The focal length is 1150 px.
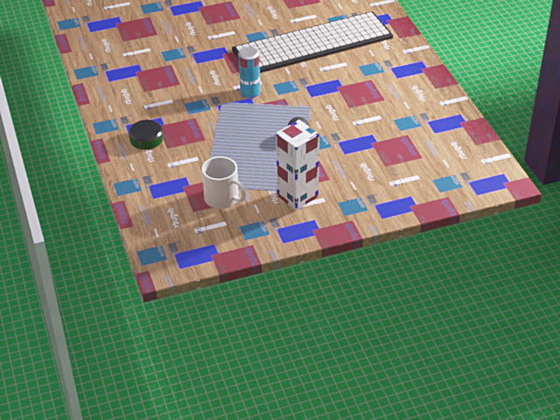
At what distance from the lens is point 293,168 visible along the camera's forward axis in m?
2.631

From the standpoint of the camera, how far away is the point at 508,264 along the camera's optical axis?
3.885m

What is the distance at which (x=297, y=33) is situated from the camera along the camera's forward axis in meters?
3.212

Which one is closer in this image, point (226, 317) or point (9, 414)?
point (9, 414)

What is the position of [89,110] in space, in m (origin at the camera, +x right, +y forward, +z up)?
(-0.496, 2.999, 0.259)

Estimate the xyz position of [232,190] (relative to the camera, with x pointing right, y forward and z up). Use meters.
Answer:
(-0.112, 2.697, 0.046)

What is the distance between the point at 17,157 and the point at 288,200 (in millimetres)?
635

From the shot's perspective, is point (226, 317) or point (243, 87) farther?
point (226, 317)

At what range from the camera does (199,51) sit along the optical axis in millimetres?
3185

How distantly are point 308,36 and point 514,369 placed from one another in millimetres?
1224

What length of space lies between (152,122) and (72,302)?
42.74 inches

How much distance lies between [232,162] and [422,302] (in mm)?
1275

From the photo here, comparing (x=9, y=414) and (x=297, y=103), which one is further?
(x=9, y=414)

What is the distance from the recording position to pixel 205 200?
273.9 cm

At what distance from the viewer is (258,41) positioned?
10.454 feet

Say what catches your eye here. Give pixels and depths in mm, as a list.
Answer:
- keyboard (318, 41): 3183 mm

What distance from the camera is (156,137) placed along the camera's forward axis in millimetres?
2866

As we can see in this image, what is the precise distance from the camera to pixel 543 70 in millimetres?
3955
